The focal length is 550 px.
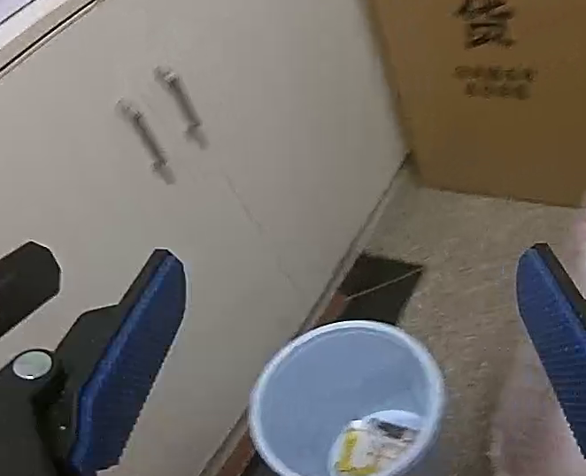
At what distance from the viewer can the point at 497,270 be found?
1026 millimetres

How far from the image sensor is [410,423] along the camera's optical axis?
837 millimetres

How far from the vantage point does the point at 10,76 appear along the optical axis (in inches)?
18.97

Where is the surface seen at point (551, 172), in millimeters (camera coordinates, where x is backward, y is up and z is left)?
(-1006, 117, -517)

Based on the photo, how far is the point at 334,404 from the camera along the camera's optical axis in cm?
84.1

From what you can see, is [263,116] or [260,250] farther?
[260,250]

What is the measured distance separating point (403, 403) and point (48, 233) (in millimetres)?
584

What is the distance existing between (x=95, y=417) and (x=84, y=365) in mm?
10

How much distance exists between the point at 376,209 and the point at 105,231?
0.682 m

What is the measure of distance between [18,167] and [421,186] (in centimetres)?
93.6

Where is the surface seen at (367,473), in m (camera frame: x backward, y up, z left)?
(-0.799, -0.377, -0.105)

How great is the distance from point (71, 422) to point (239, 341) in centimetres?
81.7

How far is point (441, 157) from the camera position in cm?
114.1

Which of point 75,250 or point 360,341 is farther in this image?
point 360,341

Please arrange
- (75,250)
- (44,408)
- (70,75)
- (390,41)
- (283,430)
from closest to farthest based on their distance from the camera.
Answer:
(44,408) → (70,75) → (75,250) → (283,430) → (390,41)

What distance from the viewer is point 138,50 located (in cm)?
60.1

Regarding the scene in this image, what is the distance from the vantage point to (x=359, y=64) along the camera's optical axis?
3.254 feet

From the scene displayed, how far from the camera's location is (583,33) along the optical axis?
75.1 centimetres

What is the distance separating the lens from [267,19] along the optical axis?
0.766 meters

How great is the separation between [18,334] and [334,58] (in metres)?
0.684

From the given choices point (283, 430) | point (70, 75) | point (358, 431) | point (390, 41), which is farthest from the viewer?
point (390, 41)

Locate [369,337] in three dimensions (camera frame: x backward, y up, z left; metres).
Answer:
(-0.749, -0.141, -0.103)

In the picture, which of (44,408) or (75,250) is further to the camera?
(75,250)
